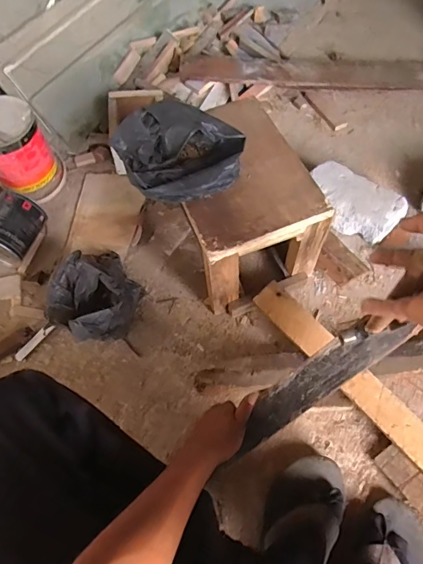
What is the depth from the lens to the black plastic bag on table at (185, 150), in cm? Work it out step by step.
Opposite edges: (109, 143), (245, 143)
Actual size across the view ≈ 23.1 cm
Apparent size = 245 - 109 = 136 px
Focal length ≈ 420 px
Distance = focal length * actual size / apparent size = 420 * 23.1 / 136 = 71.3 cm
